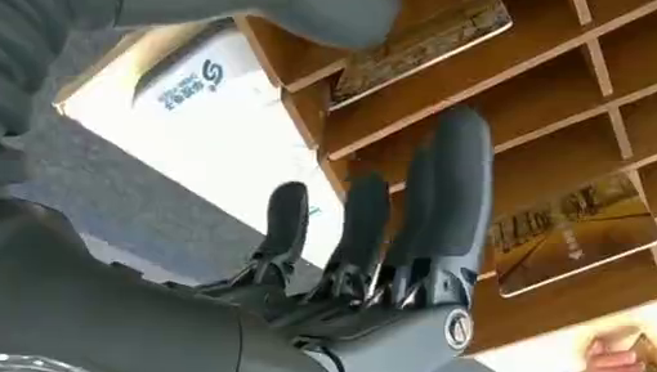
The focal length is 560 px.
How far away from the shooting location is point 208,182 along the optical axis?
12.94 inches

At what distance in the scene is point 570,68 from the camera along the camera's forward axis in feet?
0.602

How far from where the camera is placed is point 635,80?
0.167 meters

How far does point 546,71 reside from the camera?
0.189 meters

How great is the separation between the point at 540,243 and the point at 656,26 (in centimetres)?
8.3

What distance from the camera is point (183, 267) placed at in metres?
1.681

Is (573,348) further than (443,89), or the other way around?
(573,348)

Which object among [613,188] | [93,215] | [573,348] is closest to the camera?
[613,188]

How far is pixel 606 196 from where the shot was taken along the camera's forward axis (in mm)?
174

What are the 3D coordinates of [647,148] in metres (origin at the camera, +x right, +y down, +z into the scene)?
(0.106, -0.013, 0.174)

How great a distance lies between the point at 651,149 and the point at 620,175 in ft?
0.042

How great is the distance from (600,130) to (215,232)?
1.444 m

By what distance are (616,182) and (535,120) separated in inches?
1.37

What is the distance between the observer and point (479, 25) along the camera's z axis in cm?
14.2

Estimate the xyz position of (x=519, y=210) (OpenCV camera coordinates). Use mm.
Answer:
(67, 9, 189)

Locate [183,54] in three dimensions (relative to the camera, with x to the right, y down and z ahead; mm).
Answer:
(-61, -56, 251)

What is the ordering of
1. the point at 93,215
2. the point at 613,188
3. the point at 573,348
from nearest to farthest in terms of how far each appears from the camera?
1. the point at 613,188
2. the point at 573,348
3. the point at 93,215

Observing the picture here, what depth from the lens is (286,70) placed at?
0.624ft

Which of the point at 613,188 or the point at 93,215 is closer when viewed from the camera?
the point at 613,188

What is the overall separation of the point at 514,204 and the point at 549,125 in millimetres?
32

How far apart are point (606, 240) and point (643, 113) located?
54 mm

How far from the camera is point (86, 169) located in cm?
131.7

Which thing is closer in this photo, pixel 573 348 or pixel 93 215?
pixel 573 348
